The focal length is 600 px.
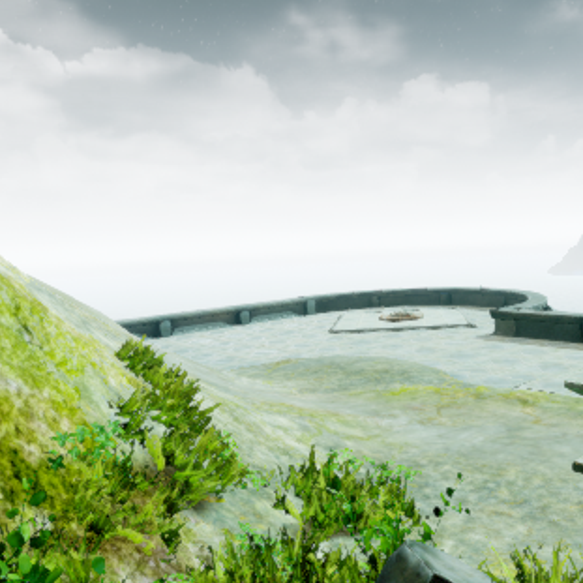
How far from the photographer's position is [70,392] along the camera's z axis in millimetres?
5421

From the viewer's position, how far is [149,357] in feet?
21.1

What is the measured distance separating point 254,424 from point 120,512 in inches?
129

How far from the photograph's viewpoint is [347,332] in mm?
23172

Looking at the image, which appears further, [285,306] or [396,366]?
[285,306]

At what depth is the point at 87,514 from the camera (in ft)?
14.6

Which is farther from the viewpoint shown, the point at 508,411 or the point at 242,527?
the point at 508,411

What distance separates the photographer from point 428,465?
7461 millimetres

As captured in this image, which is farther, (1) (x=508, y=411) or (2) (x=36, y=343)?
(1) (x=508, y=411)

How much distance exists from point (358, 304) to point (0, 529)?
28.0 m

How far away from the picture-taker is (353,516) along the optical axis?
13.7ft

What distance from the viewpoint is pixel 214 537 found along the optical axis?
504 cm

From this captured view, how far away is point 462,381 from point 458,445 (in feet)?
17.7

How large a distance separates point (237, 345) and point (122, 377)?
16114 millimetres

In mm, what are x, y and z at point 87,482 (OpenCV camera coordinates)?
(-1357, 1326, 4492)

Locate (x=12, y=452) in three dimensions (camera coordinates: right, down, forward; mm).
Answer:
(-1880, 1124, 4602)

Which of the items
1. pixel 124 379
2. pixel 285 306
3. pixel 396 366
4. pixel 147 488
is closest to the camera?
pixel 147 488

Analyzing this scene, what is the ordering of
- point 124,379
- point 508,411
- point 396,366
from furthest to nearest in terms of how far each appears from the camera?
1. point 396,366
2. point 508,411
3. point 124,379

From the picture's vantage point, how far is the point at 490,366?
15.5 meters

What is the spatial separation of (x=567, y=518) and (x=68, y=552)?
14.8ft

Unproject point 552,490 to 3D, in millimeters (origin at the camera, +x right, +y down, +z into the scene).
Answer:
(2952, 2256, 6414)

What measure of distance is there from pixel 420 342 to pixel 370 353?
230cm

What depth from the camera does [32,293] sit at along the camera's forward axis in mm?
6358
